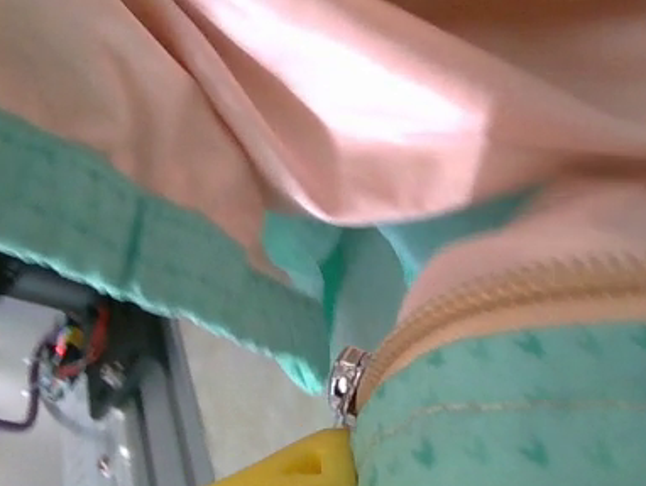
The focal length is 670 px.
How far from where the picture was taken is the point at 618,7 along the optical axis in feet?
0.534

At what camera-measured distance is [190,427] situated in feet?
1.122

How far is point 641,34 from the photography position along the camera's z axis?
16.2 cm

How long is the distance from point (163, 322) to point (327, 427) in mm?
163

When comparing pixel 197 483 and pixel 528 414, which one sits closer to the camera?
pixel 528 414

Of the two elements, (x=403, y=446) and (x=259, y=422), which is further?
(x=259, y=422)

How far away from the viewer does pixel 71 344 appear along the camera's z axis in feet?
1.513

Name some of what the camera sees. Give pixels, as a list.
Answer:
- zipper slider (349, 385)

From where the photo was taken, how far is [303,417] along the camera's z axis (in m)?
0.281

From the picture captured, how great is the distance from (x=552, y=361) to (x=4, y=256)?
38.6cm

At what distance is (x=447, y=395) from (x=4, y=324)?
0.628 m

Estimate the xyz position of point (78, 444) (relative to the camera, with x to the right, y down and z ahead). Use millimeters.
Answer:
(-152, 125, 426)

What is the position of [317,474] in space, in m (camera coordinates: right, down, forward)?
(-0.001, 0.027, 0.079)

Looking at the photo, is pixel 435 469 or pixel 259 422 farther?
pixel 259 422

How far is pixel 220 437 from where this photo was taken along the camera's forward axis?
319 millimetres

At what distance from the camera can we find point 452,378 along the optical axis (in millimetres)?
61

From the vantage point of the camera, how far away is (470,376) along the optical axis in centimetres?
6.0
